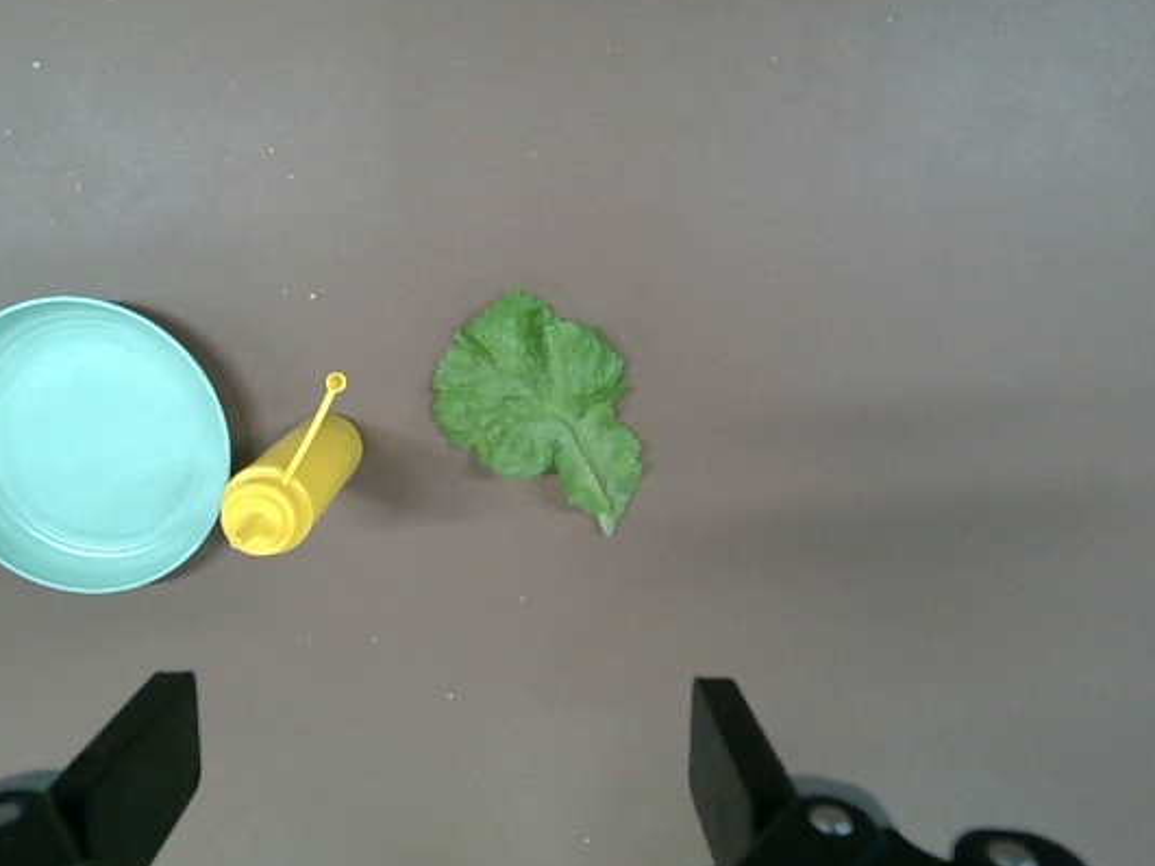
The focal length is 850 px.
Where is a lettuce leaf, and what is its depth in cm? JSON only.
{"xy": [529, 381], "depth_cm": 54.3}
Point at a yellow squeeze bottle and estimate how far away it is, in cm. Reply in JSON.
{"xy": [277, 497], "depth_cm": 41.3}
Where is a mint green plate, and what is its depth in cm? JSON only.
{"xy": [79, 442], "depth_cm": 56.3}
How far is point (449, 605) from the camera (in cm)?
58.4
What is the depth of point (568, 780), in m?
0.605
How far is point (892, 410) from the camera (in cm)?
55.2
